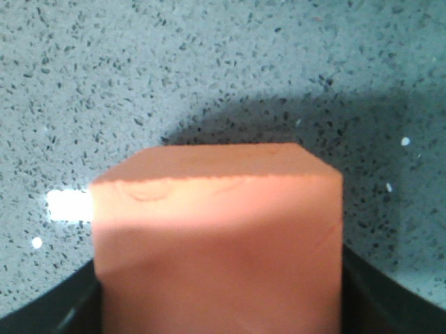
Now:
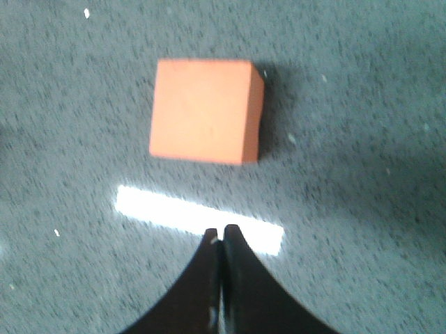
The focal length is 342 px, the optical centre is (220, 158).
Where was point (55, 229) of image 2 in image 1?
out of view
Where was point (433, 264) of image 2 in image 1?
out of view
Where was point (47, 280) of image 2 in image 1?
out of view
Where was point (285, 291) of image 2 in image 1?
on the gripper
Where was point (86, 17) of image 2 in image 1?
out of view
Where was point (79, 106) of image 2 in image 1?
out of view
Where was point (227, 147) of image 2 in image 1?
out of view
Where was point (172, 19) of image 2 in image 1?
out of view
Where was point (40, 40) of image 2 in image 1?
out of view
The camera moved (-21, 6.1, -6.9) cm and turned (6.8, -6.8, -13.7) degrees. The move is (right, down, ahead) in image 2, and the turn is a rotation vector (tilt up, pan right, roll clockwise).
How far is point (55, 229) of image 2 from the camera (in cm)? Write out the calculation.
Same point in image 1: out of view, so can't triangulate
Depth by eye ≈ 29.9 cm
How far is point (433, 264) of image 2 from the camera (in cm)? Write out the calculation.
Same point in image 1: out of view, so can't triangulate
Depth by eye ≈ 22.9 cm
